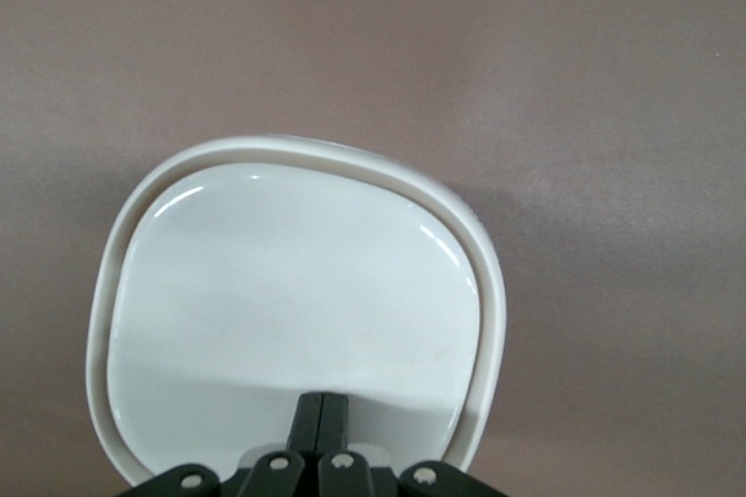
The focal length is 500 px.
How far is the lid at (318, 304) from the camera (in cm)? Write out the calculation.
Actual size ≈ 12.9 cm
Edges: (92, 313), (503, 297)
Size in the image = √((503 − 92)² + (313 − 297)²) = 411 px
Distance = focal length × actual size ÷ size in the image = 500 × 12.9 ÷ 411 = 15.7 cm
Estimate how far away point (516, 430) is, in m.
0.29
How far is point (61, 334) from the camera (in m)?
0.30
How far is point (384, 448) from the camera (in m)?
0.16
